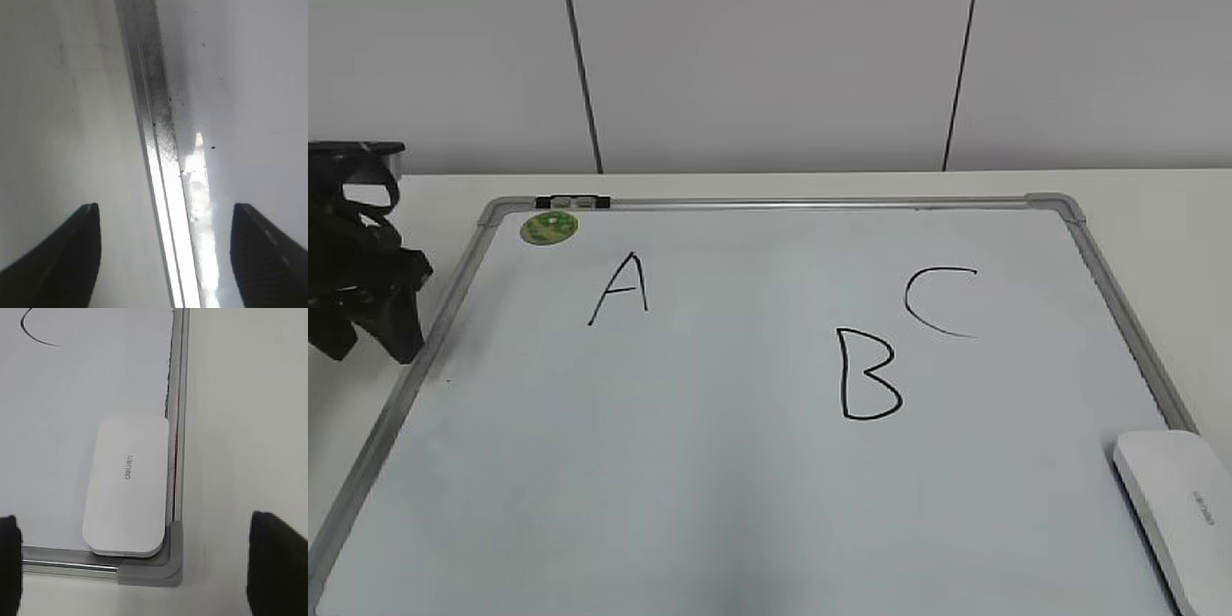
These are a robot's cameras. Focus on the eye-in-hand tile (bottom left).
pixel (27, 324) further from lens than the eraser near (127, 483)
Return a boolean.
True
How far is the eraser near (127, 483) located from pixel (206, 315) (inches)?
10.1 in.
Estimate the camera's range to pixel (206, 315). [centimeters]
51.8 cm.
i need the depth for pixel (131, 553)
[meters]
0.317 m.
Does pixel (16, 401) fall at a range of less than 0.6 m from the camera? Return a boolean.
True
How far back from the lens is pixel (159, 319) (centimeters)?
50.4 cm.
